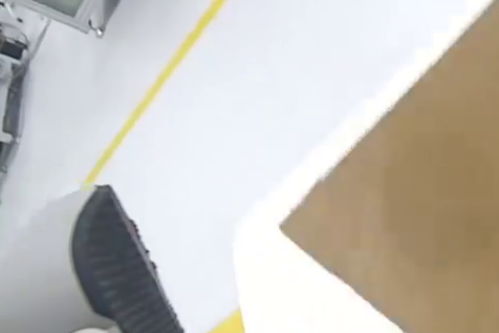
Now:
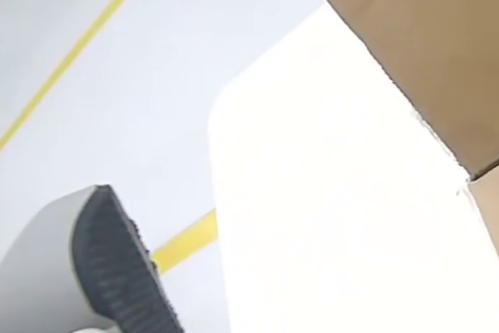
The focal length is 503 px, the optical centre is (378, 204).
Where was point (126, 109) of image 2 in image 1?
[158, 205]
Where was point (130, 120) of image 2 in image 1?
[163, 215]
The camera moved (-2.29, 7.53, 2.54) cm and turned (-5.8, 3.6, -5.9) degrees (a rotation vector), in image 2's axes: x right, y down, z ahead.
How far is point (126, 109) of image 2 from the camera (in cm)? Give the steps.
Match in image 1: (158, 205)
Lens distortion: too large to triangulate
Depth ≈ 207.6 cm
